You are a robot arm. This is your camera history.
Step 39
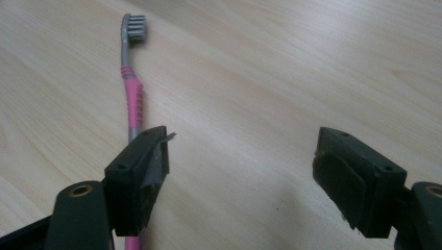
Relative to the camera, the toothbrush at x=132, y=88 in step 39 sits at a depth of 149 mm.
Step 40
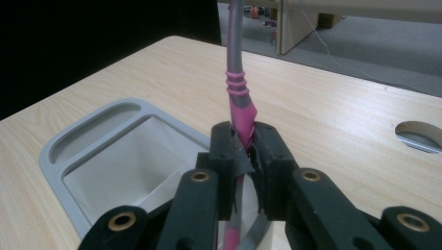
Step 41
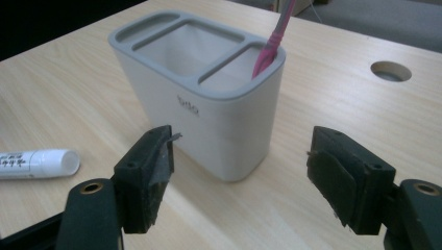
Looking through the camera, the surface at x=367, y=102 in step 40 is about 304 mm away.
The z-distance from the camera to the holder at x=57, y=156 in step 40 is 148 mm.
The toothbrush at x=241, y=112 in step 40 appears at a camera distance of 91 mm.
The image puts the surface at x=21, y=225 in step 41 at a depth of 208 mm.
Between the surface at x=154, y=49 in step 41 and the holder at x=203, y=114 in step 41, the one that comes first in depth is the holder at x=203, y=114 in step 41.
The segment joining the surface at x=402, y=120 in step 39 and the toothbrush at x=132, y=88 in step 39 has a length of 176 mm.
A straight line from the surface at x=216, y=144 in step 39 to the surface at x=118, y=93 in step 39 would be 80 mm long.
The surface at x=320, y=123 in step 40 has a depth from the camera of 288 mm.
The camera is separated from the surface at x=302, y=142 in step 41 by 248 mm.
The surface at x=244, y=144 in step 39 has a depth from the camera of 141 mm.
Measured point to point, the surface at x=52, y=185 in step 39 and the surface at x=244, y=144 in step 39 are 116 mm apart.
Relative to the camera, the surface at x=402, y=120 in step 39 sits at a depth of 144 mm.
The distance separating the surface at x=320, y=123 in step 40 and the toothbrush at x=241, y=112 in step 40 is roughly 230 mm.
